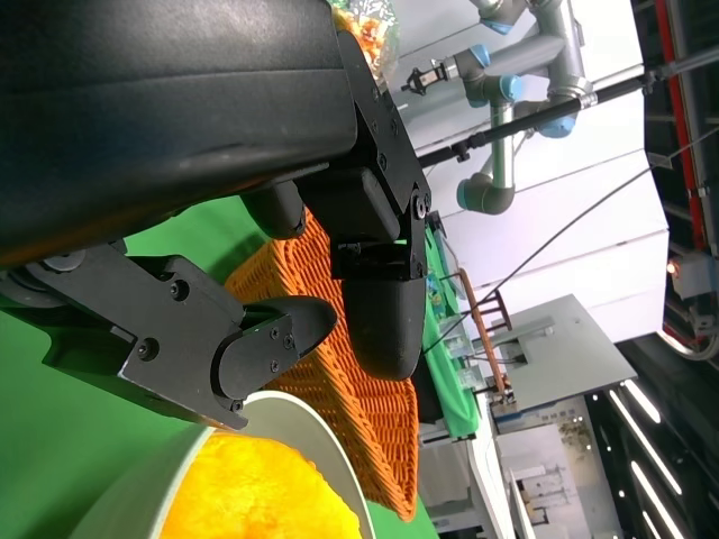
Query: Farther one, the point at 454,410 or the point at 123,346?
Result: The point at 454,410 is further.
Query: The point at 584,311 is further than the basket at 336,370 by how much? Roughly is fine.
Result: By about 50 in.
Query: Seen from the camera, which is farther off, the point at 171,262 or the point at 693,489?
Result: The point at 693,489, it's more distant.
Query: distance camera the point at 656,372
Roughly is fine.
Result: Approximately 184 in.
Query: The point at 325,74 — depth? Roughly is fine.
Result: Roughly 3 in.
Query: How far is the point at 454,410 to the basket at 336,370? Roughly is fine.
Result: The distance is about 31 in.
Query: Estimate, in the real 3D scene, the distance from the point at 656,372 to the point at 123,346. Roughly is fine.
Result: Just about 224 in.
